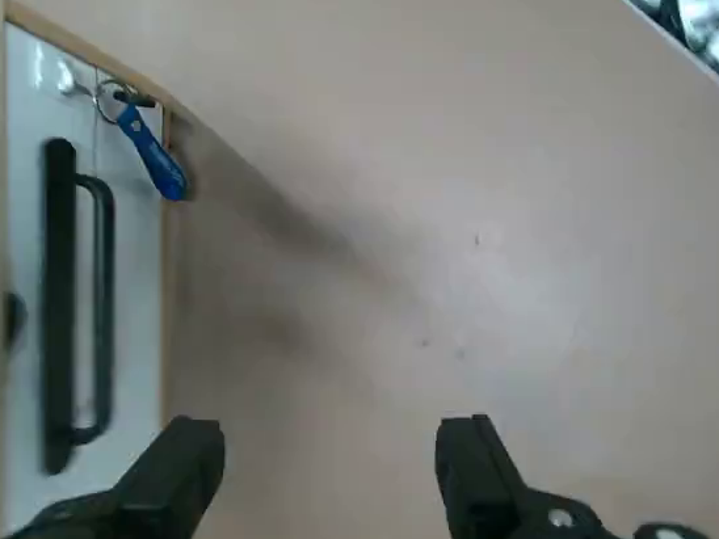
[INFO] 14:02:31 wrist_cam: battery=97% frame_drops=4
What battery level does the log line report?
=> The log line reports a battery level of 97%.
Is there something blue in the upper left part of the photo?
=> Yes, a blue item is in the upper left.
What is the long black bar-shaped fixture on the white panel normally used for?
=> Gripping to pull or open something
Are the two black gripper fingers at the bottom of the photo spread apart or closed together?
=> Spread apart
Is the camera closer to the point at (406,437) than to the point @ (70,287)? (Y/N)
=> N
